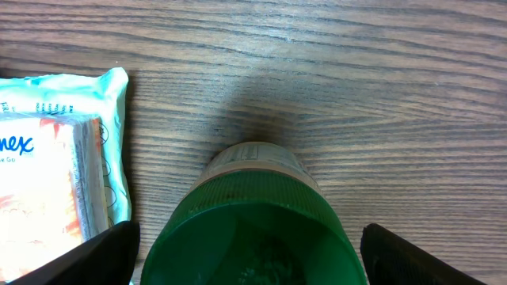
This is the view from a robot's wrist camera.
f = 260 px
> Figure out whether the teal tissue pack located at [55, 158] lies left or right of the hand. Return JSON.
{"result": "left"}
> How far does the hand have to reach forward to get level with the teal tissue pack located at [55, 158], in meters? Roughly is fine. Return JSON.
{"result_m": 0.02}
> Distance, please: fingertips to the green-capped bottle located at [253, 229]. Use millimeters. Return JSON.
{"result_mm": 23}
